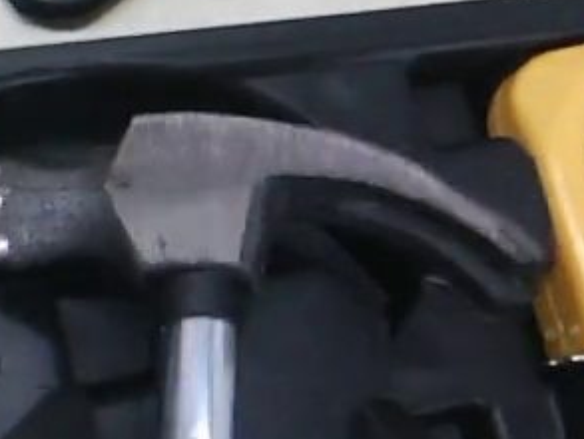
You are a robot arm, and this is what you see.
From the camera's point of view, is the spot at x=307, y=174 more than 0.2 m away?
Nope

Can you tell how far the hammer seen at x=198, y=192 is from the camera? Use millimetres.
About 148 mm

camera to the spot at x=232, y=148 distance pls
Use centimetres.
About 15.2 cm

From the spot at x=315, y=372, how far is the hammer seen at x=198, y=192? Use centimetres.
About 4.1 cm

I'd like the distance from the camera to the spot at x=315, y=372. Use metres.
About 0.169 m

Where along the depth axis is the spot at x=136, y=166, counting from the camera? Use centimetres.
About 14.9 cm

